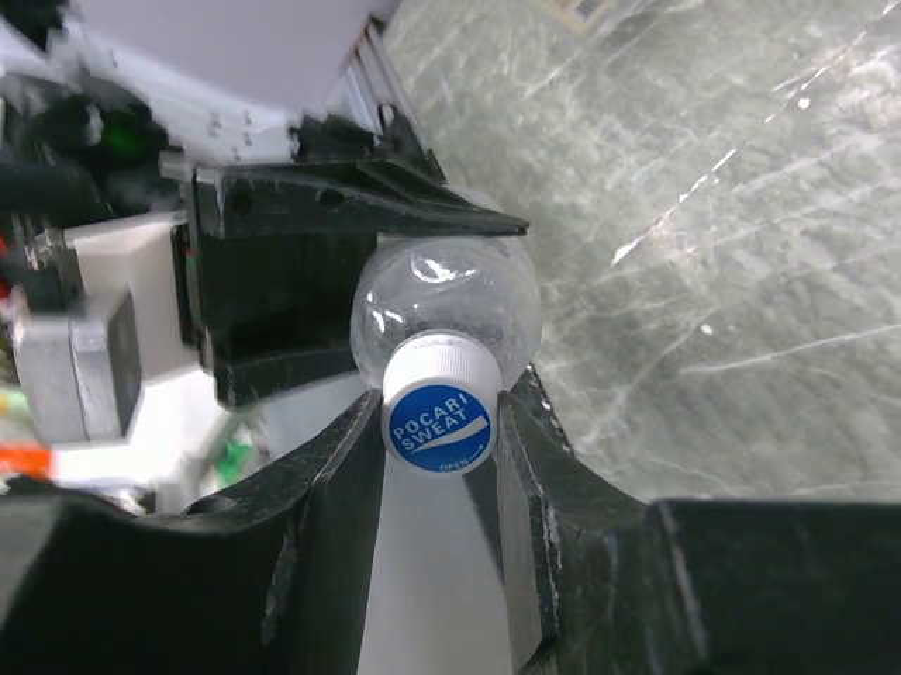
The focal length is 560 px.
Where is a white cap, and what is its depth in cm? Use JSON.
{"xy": [442, 376], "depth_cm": 13.7}
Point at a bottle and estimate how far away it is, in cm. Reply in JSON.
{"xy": [417, 350], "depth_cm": 14.8}
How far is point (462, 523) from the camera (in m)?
0.499
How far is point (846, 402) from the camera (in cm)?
28.9
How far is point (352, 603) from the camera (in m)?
0.106
